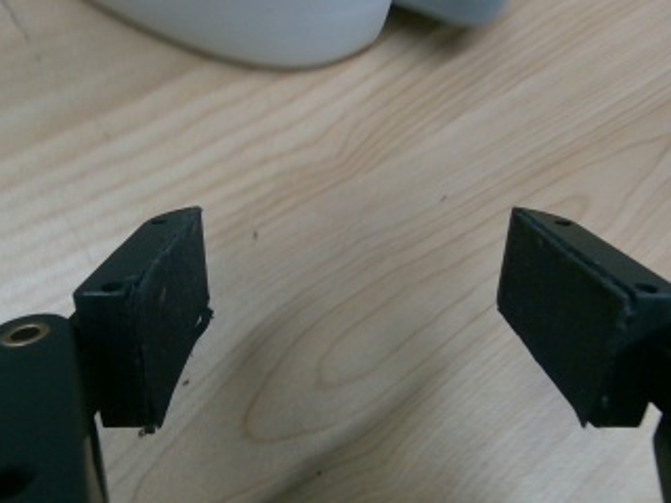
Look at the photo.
1. What's the depth of the point at column 447, row 202 in this frame? I need it in centimetres.
14.5 centimeters
2. What distance separates the point at column 258, row 128 from the camera? I need it in centimetres.
15.2 centimeters
3. The point at column 177, row 403: less than 18 centimeters from camera?
yes
4. What's the z-distance of the point at column 166, row 154 from the camera? I need it in centimetres.
14.4 centimeters
